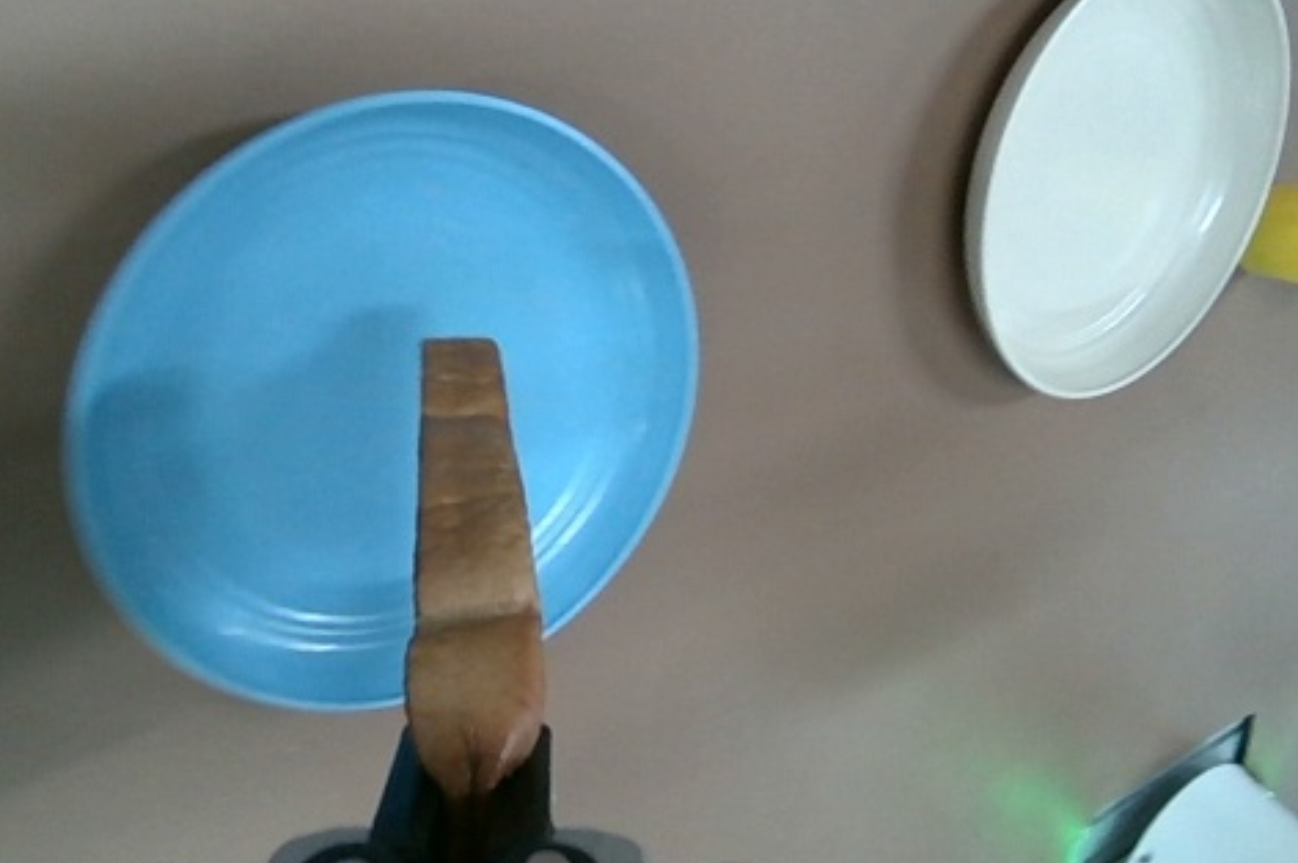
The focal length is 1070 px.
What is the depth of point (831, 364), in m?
0.441
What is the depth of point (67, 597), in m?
0.315
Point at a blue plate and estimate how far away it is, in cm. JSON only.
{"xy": [246, 377], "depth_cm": 31.4}
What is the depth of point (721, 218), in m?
0.387
